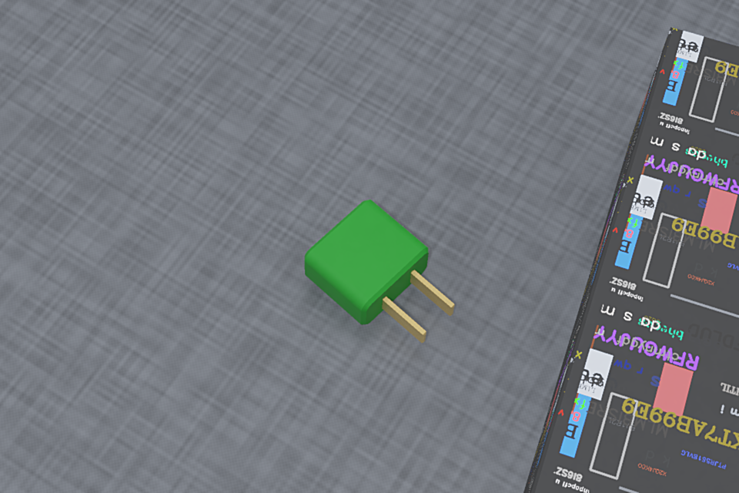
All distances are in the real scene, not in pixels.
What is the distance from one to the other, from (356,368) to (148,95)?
0.402 ft

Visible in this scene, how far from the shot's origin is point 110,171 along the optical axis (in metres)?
0.43

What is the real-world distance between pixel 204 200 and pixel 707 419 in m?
0.18

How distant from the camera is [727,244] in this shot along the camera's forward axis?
35.5cm

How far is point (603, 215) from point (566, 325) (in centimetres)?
4.2

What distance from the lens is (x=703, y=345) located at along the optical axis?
0.34 meters

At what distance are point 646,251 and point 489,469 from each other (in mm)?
82

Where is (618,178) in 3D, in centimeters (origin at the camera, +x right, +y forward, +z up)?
(8.2, 43.3, 2.2)

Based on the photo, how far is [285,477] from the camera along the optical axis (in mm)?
385

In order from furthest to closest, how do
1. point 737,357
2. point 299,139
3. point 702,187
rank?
point 299,139
point 702,187
point 737,357

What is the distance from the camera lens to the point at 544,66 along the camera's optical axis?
1.493ft

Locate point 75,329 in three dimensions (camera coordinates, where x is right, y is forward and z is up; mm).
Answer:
(-91, 405, -26)

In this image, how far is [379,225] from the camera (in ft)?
1.33

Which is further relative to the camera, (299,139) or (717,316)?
(299,139)

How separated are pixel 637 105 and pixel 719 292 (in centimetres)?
11.7

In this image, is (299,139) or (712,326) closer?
(712,326)

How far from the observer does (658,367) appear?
0.34 m

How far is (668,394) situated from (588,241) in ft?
0.32

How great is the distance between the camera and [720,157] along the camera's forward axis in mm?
368

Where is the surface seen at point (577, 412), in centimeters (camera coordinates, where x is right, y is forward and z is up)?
(5.3, 33.2, -4.2)

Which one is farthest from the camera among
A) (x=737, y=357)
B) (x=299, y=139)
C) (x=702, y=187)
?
(x=299, y=139)

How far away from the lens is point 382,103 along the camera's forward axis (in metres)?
0.45

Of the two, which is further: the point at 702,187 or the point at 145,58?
the point at 145,58
